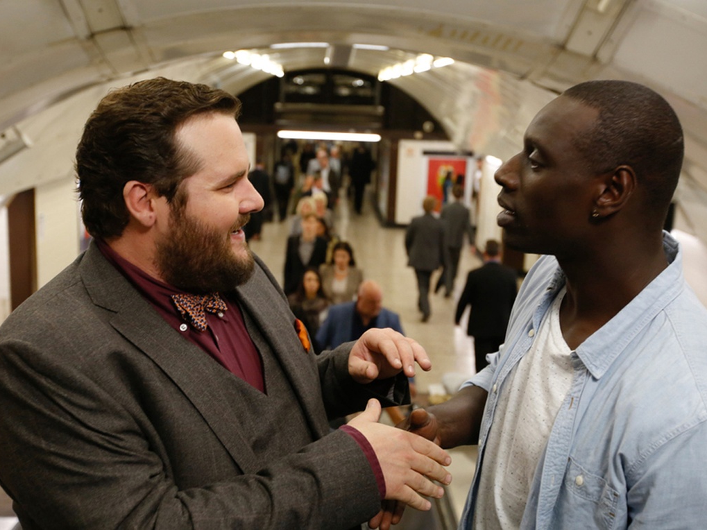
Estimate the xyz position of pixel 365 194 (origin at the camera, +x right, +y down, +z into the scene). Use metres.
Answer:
(0.45, -2.55, 28.26)

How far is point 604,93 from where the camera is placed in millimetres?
1707

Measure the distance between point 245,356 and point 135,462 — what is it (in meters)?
0.47

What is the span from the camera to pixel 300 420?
200 centimetres

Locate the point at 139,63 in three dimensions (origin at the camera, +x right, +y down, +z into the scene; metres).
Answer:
(-1.35, -1.27, 4.95)

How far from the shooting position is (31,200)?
28.0 feet

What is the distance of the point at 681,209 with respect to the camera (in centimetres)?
682

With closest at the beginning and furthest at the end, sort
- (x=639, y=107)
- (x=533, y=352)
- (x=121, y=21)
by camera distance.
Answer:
1. (x=639, y=107)
2. (x=533, y=352)
3. (x=121, y=21)

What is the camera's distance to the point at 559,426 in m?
1.71

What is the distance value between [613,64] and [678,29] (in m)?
0.56

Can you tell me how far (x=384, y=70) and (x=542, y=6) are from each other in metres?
10.9

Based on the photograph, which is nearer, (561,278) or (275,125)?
(561,278)

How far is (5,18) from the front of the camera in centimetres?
417

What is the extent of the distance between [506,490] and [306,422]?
0.53 meters

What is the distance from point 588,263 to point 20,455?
128cm

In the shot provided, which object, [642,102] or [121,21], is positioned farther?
[121,21]

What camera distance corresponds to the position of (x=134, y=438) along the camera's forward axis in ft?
5.30

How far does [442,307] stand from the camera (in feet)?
39.2

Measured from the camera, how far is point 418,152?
63.4 ft

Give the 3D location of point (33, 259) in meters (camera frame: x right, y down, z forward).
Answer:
(-3.57, -0.07, 8.76)

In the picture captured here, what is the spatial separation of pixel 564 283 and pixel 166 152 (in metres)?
1.07

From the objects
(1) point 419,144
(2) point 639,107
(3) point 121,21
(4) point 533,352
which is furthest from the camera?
(1) point 419,144

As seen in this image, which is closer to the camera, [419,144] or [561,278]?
[561,278]
